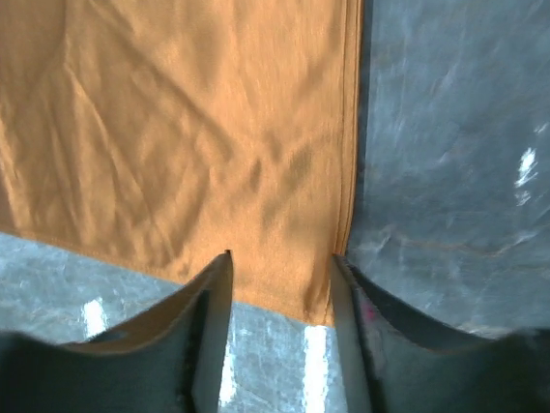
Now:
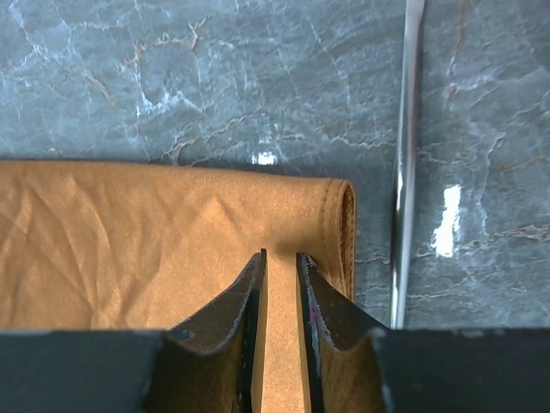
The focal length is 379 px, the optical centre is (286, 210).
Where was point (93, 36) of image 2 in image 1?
out of view
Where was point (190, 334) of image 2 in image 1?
on the gripper
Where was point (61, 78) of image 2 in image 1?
out of view
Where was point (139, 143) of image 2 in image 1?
out of view
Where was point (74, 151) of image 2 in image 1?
out of view
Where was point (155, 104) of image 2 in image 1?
out of view
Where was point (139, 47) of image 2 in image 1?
out of view
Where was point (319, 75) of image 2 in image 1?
out of view
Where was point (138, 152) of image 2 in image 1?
out of view
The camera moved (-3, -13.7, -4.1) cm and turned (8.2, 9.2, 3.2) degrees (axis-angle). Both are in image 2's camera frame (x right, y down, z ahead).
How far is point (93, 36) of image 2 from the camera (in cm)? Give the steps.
Same point in image 1: out of view, so can't triangulate
Depth by eye ≈ 18.1 cm
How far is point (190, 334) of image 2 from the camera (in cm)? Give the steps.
Same point in image 1: it moves with the camera, so can't triangulate
Depth by eye ≈ 7.5 cm
